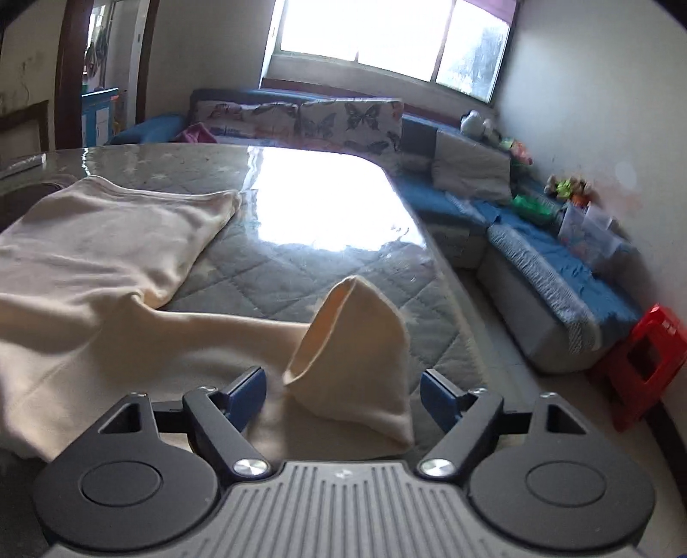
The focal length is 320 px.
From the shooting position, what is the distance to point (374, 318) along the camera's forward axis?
5.54 inches

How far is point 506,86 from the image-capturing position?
2199mm

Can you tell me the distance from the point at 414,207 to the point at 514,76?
2.132 m

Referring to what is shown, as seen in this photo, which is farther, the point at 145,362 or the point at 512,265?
the point at 512,265

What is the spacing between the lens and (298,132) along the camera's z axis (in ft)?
5.358

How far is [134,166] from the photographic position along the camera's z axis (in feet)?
1.283

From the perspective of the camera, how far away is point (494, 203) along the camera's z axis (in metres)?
1.772

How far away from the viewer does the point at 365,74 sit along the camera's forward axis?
83.83 inches

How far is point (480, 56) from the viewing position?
84.46 inches

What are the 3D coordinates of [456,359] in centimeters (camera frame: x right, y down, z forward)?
(7.8, 4.3, 20.7)

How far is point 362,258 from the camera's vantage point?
28.8 cm

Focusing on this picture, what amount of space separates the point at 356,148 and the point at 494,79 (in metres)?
1.935

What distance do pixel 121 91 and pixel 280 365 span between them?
4.542 m

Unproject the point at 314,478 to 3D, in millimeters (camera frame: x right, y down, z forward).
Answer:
(-5, 34, 52)

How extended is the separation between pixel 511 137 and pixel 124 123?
440.6 cm

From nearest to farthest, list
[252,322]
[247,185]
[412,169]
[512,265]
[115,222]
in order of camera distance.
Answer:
[252,322] → [115,222] → [247,185] → [512,265] → [412,169]

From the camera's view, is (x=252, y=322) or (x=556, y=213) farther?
(x=556, y=213)

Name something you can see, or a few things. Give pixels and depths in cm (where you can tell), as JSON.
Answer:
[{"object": "blue sofa", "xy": [553, 275], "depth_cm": 114.2}, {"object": "red stool", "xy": [644, 356]}]
